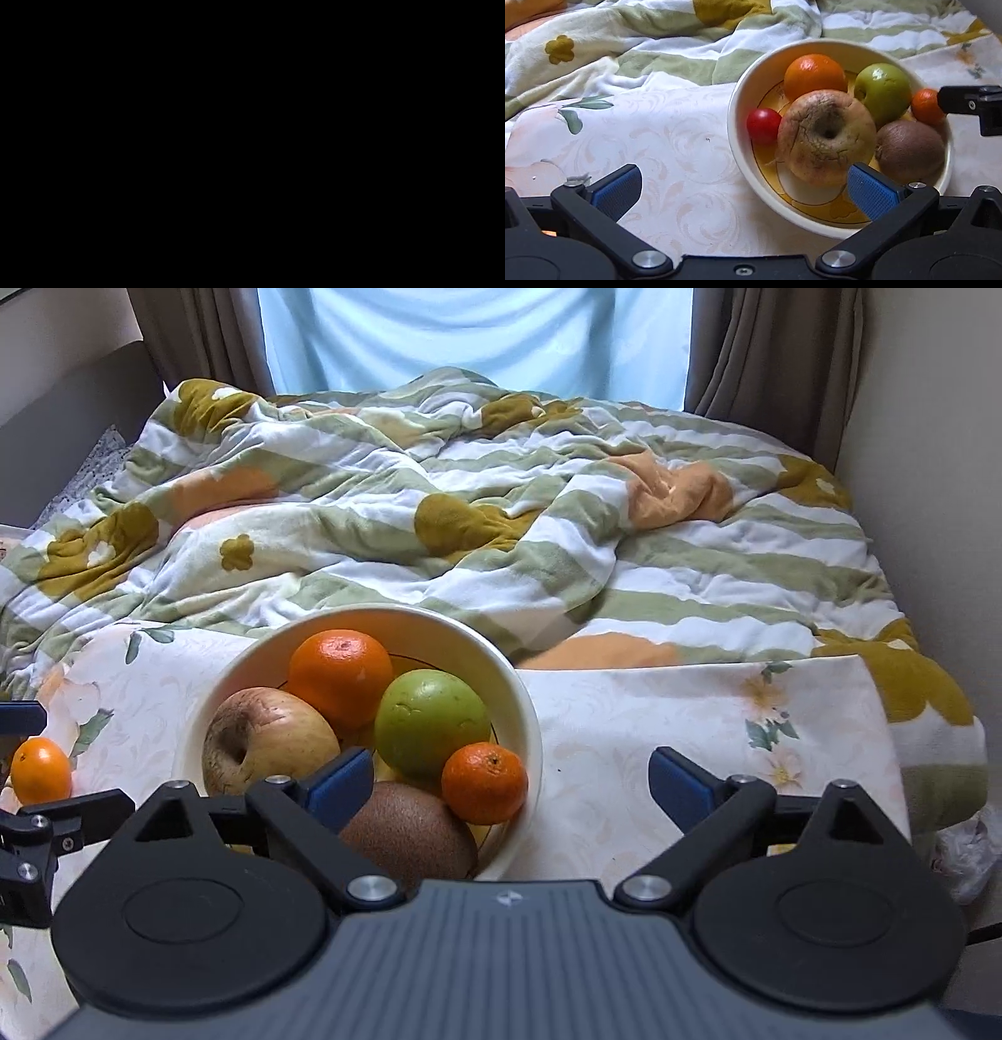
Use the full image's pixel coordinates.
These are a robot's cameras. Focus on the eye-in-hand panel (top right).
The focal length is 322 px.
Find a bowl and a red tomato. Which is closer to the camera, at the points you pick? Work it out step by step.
Bowl: pixel (830, 45), depth ~ 30.5 cm
Red tomato: pixel (764, 126), depth ~ 24.6 cm
Depths: 24.6 < 30.5
Closer to the camera: red tomato
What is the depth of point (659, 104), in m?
0.30
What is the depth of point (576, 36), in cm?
57.5
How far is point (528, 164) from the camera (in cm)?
24.5
